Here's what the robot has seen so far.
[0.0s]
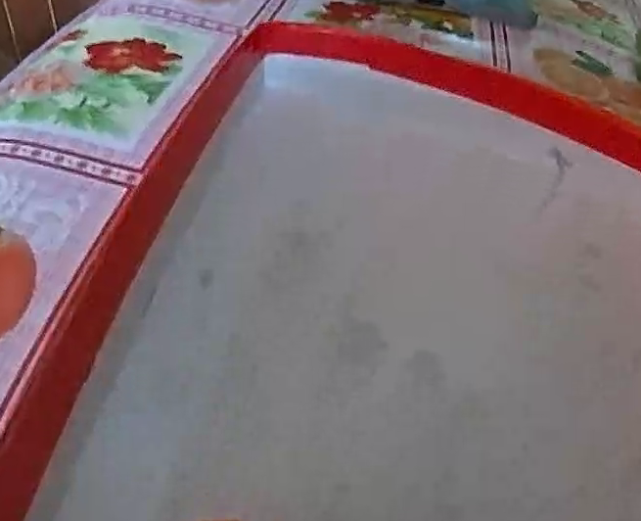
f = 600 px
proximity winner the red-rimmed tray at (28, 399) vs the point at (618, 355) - the red-rimmed tray at (28, 399)
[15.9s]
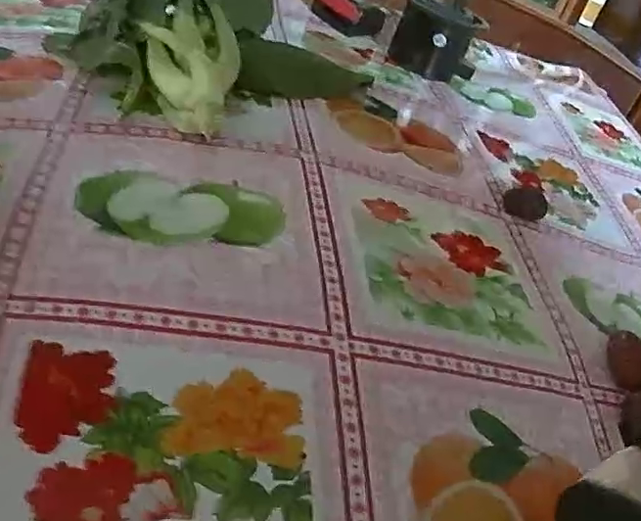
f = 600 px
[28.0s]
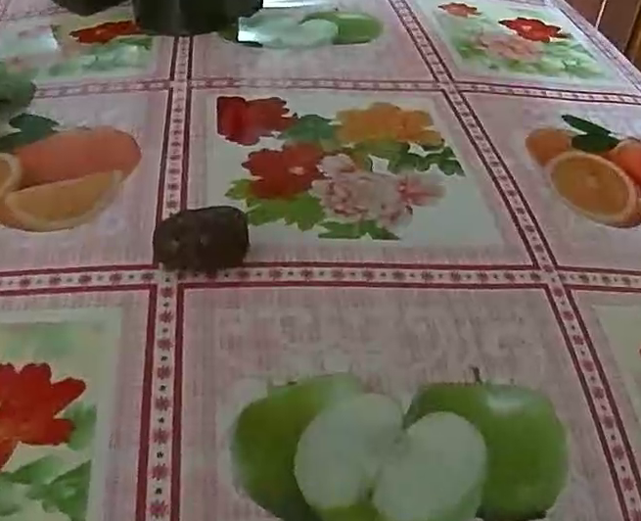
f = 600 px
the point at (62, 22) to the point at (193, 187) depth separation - 4.5 inches
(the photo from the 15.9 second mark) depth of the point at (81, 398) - 6.5 inches
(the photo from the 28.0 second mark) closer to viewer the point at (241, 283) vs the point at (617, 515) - the point at (617, 515)
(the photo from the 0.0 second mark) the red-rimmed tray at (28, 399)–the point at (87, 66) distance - 6.9 inches
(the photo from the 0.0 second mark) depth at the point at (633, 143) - 8.7 inches
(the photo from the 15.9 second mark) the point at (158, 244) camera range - 8.8 inches
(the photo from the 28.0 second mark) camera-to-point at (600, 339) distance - 6.8 inches
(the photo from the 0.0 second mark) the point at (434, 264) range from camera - 7.3 inches
